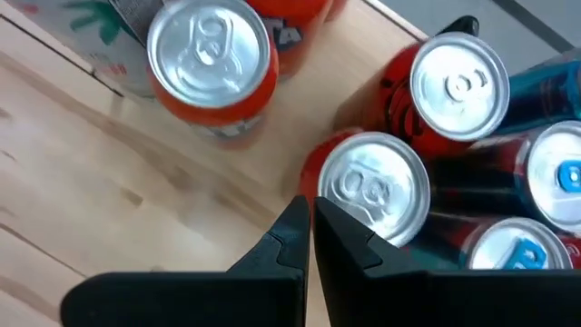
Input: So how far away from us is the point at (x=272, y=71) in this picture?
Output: 0.137 m
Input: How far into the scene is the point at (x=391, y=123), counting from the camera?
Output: 0.155 m
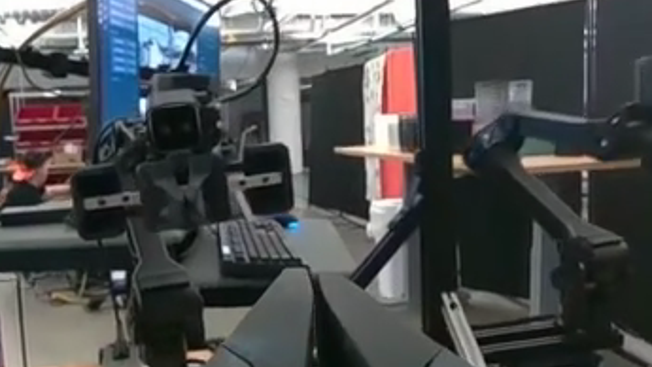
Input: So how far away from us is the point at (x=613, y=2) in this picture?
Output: 3.066 m
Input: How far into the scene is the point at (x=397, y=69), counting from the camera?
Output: 4.308 m
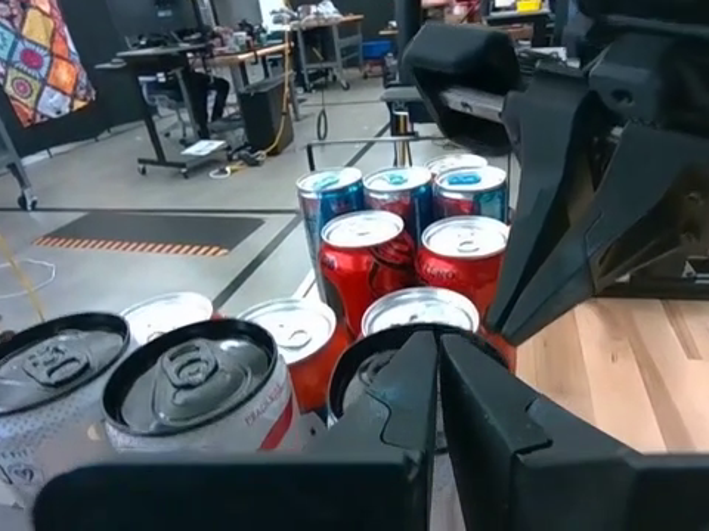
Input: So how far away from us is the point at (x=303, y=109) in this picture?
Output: 5.497 m
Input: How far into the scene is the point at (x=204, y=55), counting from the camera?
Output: 4.012 m
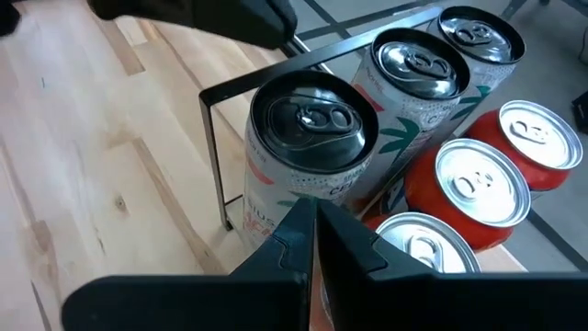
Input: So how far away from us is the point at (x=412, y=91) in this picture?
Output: 0.143 m
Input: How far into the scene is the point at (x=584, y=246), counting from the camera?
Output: 1.328 m
